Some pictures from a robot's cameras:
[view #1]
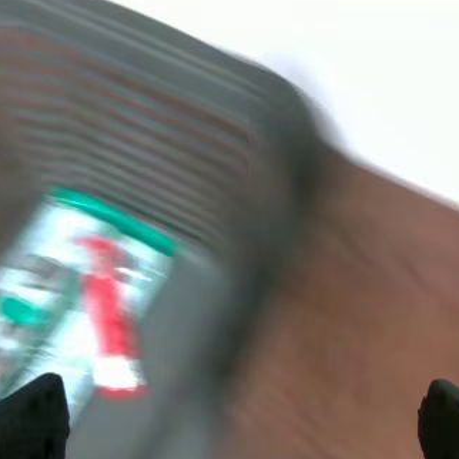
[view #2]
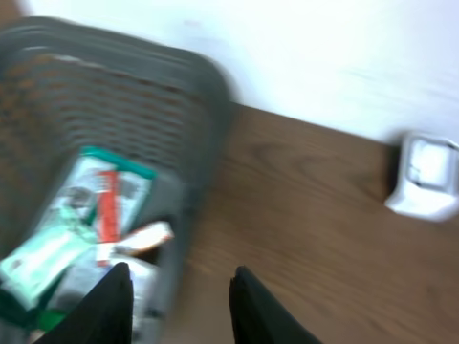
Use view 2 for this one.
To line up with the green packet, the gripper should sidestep left.
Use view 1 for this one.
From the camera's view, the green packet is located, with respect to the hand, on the left.
